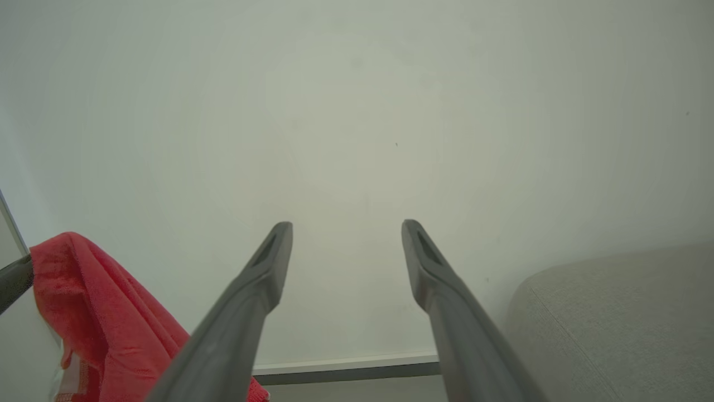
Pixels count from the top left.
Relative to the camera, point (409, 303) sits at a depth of 0.63 m.
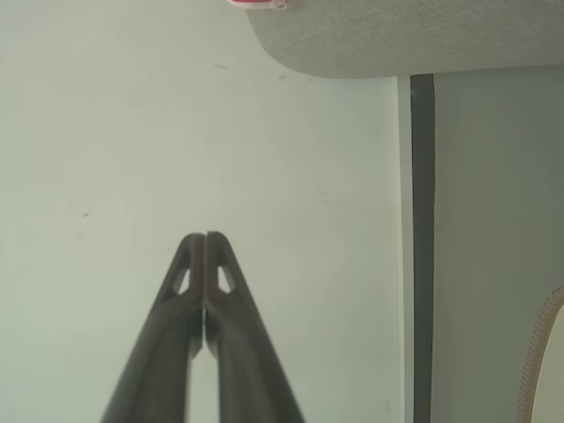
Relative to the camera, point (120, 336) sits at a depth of 0.57 m.
